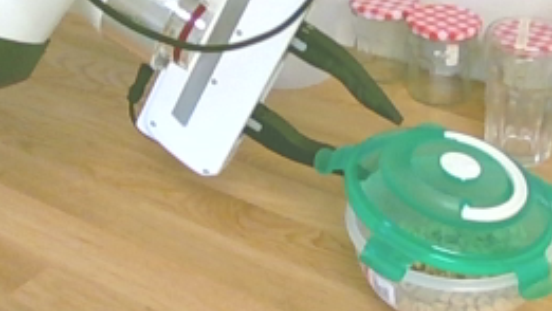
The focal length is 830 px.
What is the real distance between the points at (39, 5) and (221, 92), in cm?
15.3
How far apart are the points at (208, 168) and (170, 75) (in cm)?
8.0
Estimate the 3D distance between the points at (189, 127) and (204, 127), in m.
0.013
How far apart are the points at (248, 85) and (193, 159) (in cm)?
8.2
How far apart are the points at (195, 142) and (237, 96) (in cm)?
5.6
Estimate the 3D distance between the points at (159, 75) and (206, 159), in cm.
7.5
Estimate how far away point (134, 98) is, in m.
0.664
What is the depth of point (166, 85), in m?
0.638
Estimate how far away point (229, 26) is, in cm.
60.7
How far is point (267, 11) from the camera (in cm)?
59.5
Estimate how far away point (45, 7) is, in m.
0.527
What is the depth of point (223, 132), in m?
0.639
